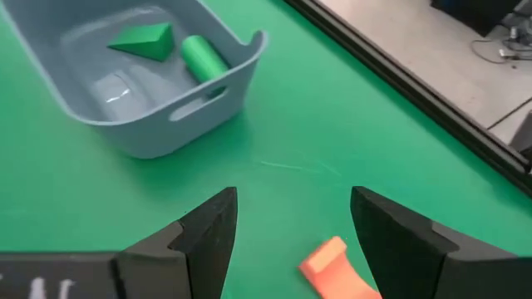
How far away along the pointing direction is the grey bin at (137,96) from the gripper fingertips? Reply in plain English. That'd be 14.3 centimeters.
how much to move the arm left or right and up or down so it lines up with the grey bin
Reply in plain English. I'd say 12.6 centimeters left and 1.7 centimeters up.
